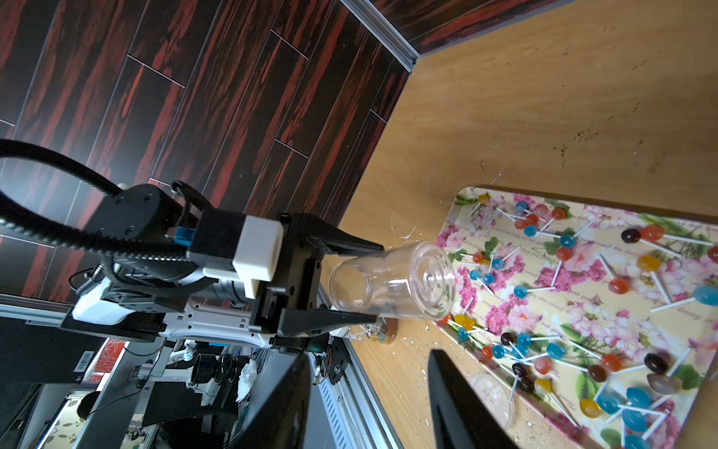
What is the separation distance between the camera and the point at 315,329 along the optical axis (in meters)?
0.205

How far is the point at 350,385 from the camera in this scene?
1.662 feet

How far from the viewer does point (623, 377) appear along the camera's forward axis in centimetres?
22.6

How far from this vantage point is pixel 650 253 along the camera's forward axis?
23.8 cm

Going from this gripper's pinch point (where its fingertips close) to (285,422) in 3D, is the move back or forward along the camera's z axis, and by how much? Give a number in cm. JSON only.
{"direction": "back", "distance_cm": 2.6}

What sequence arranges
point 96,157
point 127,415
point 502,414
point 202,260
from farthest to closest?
point 127,415, point 96,157, point 502,414, point 202,260

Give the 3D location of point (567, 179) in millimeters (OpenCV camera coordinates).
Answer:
(261, -51, 321)

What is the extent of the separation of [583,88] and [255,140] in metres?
0.711

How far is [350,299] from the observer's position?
0.695ft

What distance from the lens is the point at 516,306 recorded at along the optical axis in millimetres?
314

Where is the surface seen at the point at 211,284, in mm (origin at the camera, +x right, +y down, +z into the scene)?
(-154, 58, 253)

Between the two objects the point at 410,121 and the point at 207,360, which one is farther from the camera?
the point at 207,360

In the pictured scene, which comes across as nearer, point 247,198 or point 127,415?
point 247,198

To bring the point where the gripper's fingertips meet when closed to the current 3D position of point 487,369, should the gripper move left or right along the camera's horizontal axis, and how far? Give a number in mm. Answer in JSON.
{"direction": "right", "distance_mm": 152}

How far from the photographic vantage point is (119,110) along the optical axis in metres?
0.574

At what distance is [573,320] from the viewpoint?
267mm

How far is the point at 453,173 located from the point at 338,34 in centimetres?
53.6

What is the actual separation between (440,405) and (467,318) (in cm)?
31.5

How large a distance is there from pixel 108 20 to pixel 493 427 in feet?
2.833

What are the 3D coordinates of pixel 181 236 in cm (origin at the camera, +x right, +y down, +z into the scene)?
(-13.1, 1.0, 18.0)

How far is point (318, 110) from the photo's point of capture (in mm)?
759

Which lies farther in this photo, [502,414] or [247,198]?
[247,198]

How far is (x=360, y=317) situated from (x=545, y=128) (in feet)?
1.220

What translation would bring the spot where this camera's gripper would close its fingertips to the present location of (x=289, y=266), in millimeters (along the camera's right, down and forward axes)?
(-64, -16, 118)

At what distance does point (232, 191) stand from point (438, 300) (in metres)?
0.704

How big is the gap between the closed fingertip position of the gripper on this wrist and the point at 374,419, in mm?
431

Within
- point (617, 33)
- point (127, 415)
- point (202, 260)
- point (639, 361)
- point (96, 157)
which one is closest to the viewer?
point (202, 260)
